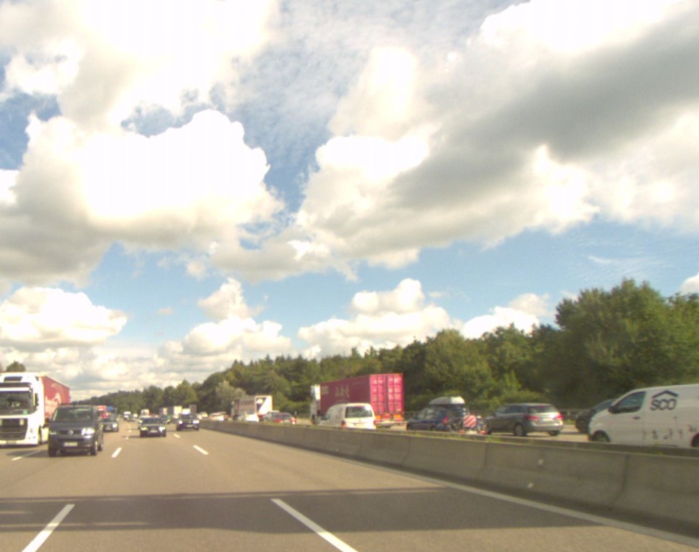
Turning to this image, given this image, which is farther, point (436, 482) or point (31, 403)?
point (31, 403)

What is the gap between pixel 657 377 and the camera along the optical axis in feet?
178

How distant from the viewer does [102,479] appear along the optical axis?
45.4ft

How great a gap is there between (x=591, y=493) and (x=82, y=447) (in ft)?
55.0

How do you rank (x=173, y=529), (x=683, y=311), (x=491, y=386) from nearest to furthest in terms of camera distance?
1. (x=173, y=529)
2. (x=683, y=311)
3. (x=491, y=386)

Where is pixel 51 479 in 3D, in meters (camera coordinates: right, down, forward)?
(-7.37, 4.95, 13.53)

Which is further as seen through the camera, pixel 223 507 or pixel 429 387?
pixel 429 387

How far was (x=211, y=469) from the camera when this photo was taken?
54.3ft

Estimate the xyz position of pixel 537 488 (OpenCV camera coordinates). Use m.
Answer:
(3.01, 3.58, 11.08)

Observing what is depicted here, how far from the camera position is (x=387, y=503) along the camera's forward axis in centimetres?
1063

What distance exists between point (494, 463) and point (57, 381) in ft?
98.1

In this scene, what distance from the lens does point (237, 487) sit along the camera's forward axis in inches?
487

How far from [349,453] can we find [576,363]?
4008cm

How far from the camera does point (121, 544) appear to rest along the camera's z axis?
677 cm

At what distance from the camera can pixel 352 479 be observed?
14194 millimetres

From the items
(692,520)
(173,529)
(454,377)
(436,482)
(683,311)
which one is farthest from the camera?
(454,377)

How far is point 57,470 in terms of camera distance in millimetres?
15798

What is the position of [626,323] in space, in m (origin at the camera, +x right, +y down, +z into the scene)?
(19.67, 4.38, 55.12)

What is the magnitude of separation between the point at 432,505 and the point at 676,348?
1891 inches

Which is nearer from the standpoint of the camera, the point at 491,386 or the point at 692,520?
the point at 692,520

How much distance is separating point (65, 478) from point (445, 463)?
9.28 metres

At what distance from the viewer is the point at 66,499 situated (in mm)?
10326

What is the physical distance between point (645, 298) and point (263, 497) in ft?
164
